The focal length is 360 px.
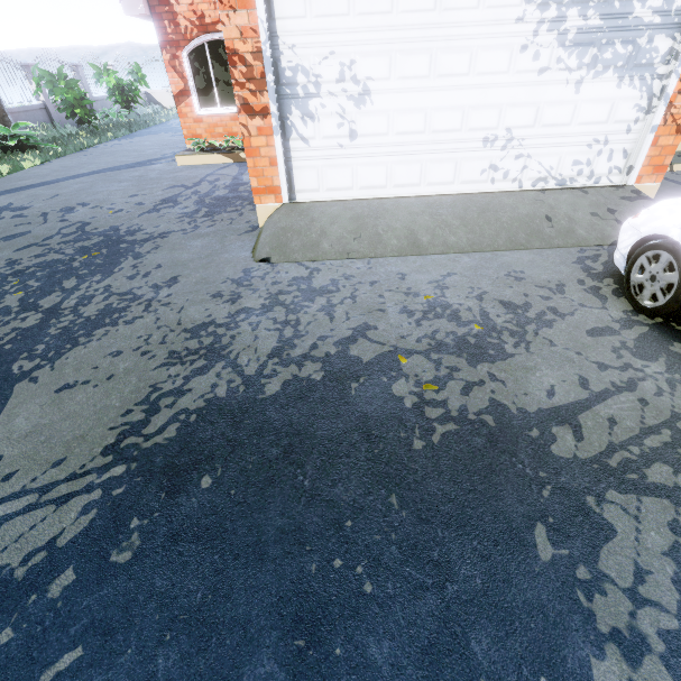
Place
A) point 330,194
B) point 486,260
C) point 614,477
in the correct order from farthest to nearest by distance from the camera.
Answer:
1. point 330,194
2. point 486,260
3. point 614,477

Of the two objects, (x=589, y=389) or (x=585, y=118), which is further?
(x=585, y=118)

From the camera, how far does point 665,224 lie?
2995 millimetres

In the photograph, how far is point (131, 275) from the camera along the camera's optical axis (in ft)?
14.4

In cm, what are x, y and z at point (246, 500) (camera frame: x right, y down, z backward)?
(-53, 90, -203)

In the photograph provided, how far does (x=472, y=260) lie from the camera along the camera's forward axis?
4.28 meters

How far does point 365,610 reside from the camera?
1.61 meters

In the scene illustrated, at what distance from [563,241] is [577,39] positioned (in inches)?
95.2

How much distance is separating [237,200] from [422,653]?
6.91 meters

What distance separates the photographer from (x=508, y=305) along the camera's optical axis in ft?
11.4

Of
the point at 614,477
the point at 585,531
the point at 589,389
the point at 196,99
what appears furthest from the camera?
the point at 196,99

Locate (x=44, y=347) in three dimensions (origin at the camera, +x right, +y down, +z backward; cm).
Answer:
(-270, 6, -328)

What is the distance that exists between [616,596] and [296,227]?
4.59 m

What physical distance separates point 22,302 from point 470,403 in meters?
4.72

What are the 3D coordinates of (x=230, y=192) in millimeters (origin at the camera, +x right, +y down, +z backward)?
(-2202, -2977, -7163)

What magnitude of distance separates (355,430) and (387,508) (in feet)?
1.82

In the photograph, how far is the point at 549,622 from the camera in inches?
60.8

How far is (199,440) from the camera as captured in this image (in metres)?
2.38

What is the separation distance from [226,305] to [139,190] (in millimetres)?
5732

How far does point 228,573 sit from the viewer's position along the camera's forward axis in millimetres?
1746

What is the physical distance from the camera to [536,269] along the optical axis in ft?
13.2

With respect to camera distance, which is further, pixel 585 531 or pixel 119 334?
pixel 119 334

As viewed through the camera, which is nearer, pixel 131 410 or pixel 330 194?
pixel 131 410
